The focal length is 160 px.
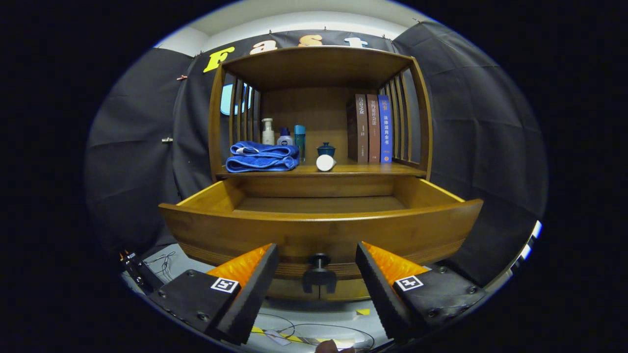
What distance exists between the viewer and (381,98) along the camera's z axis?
0.433 metres

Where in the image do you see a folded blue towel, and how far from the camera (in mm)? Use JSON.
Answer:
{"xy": [262, 157], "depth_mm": 373}

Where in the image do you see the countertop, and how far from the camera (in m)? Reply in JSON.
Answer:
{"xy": [373, 169], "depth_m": 0.369}

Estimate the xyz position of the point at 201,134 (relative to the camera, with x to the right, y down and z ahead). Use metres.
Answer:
(-0.873, -0.423, 0.924)

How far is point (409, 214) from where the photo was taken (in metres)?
0.159

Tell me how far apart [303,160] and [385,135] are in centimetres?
29.8

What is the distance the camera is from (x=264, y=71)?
379 millimetres

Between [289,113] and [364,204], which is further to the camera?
[289,113]

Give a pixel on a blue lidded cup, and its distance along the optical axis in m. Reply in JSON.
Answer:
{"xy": [326, 149], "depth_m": 0.553}

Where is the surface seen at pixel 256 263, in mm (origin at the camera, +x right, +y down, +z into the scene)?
(-47, 72, 104)

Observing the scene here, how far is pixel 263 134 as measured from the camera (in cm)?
54.2

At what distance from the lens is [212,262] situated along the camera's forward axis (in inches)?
6.78

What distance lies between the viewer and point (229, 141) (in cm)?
42.7

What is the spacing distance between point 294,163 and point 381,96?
1.272 feet

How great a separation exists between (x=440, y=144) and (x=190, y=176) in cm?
179.0

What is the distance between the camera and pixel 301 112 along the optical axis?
2.049ft

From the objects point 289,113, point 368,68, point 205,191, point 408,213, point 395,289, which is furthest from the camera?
point 289,113

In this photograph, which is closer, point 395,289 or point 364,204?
point 395,289

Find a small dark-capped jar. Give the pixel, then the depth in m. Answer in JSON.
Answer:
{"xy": [285, 137], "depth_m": 0.563}

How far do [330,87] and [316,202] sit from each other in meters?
0.555

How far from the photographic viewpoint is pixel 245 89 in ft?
1.592
